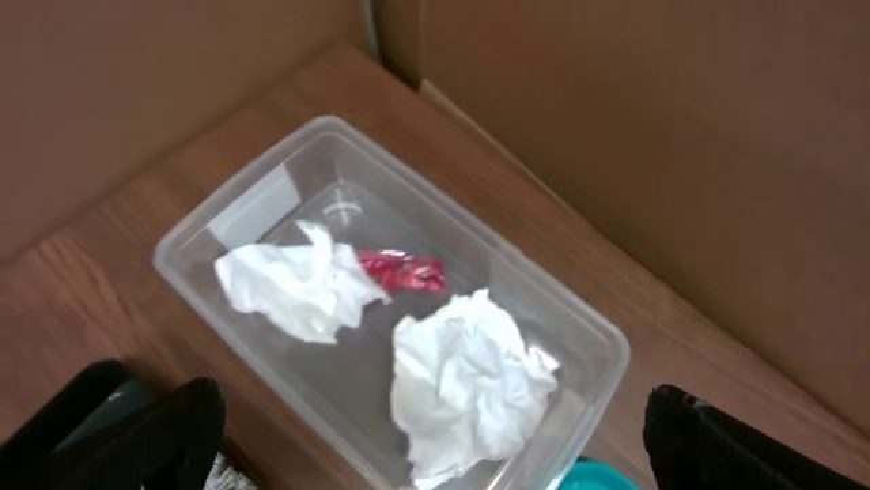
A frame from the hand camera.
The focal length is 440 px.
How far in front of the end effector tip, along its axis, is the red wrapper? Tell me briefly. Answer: Approx. 0.284 meters.
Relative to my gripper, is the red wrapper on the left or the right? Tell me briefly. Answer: Left, that's it.
